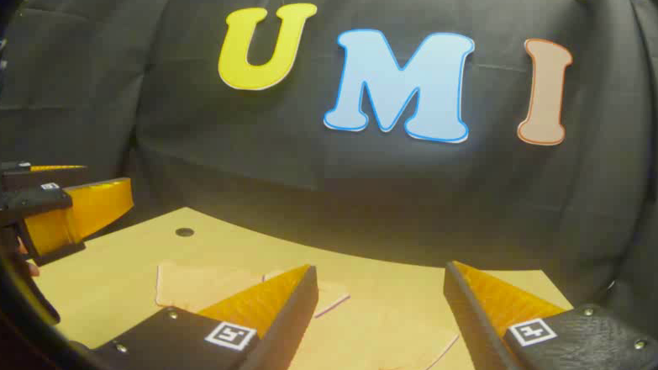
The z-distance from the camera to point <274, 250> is 64.5 centimetres.
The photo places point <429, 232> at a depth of 62.9 centimetres.
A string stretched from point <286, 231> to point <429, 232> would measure 38.3 centimetres.
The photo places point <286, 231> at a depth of 73.9 centimetres.
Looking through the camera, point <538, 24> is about 41.7 centimetres away.
